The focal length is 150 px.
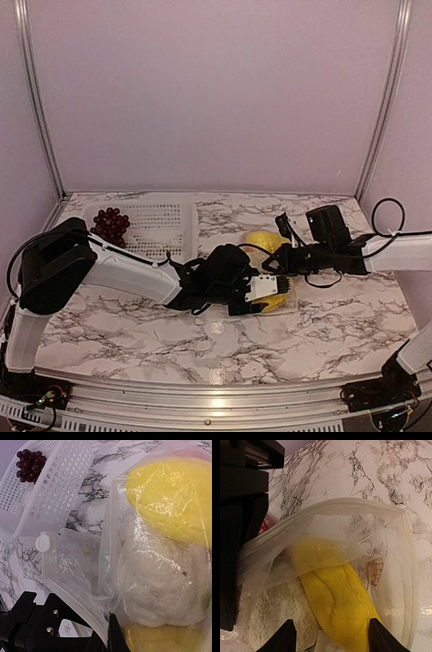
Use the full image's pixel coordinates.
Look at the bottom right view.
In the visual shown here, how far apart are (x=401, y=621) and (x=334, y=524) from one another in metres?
0.129

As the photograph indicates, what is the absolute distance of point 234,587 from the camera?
55mm

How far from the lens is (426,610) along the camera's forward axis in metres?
0.098

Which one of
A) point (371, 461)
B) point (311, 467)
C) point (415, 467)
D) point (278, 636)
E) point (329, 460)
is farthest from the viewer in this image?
point (311, 467)

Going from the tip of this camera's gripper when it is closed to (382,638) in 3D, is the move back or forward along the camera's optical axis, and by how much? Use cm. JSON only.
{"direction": "back", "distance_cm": 2.8}

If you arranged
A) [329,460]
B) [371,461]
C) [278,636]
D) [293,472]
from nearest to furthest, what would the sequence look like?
1. [278,636]
2. [371,461]
3. [329,460]
4. [293,472]

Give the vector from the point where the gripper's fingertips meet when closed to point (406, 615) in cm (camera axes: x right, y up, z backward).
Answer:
(6.6, -0.4, -1.4)

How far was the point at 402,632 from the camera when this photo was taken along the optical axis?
0.101 meters

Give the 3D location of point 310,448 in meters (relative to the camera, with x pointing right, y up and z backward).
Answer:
(-0.043, 0.263, -0.343)

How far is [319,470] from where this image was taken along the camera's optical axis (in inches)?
10.50

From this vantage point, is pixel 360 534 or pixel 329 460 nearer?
pixel 360 534

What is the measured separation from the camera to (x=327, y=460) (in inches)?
10.62

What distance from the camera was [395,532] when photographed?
0.466 ft

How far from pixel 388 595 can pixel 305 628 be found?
82 millimetres

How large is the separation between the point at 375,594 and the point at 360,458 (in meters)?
0.215

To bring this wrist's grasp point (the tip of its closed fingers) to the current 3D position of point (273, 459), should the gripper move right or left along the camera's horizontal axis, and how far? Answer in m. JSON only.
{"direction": "left", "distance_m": 0.034}

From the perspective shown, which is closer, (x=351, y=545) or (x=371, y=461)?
(x=351, y=545)

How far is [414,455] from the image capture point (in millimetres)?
165

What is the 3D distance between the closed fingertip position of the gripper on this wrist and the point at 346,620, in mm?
12

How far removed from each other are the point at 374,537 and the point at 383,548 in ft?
0.056

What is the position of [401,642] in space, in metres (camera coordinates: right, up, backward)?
(0.064, -0.082, -0.098)

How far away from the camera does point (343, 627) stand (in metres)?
0.096

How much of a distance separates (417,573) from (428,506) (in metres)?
0.075

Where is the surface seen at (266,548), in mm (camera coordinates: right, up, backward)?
(-26, -1, -62)

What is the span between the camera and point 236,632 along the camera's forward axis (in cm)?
7.4

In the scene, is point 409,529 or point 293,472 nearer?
point 409,529

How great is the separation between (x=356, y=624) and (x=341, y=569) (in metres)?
0.046
